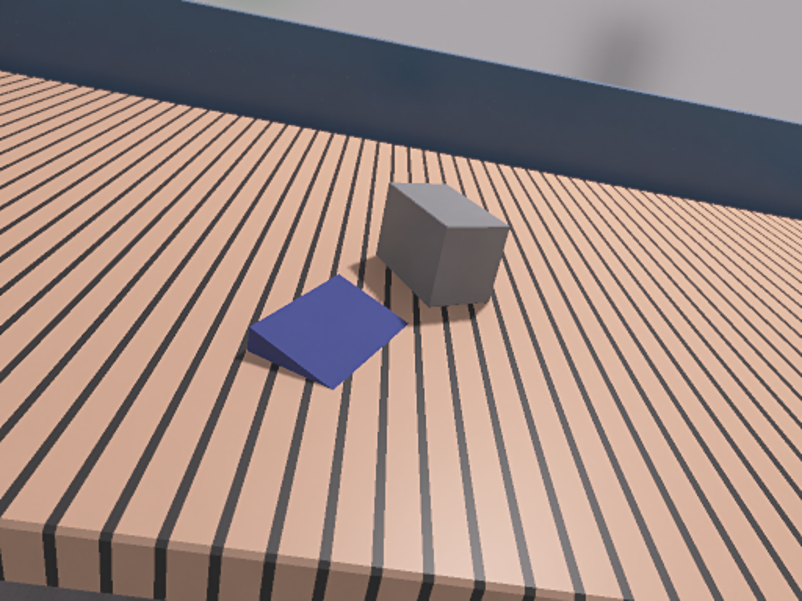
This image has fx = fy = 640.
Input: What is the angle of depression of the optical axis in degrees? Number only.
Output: 26
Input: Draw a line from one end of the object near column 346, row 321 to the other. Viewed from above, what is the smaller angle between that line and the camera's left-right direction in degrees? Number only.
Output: 64
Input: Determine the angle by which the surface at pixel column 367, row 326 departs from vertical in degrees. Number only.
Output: 75
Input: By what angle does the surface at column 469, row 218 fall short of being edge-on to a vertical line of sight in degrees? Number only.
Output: 89
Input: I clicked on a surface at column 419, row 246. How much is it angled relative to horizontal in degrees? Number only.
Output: 90
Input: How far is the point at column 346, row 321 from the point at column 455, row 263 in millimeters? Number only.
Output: 83
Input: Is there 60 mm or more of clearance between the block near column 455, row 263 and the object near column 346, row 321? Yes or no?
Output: No.
